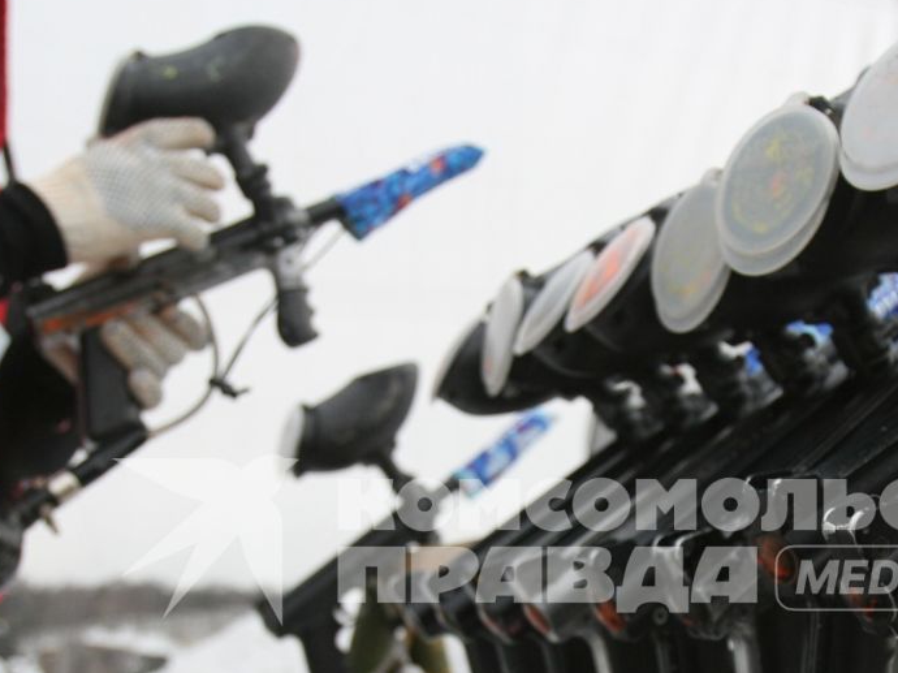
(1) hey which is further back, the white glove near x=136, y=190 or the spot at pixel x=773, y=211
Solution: The white glove near x=136, y=190
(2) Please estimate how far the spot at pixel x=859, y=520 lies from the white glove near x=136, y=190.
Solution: Around 75.7cm
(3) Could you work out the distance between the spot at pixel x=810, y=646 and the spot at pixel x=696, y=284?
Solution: Around 20.3cm
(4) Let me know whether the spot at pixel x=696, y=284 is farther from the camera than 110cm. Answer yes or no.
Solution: No
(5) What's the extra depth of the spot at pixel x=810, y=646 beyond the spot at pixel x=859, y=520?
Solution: Around 11.0cm
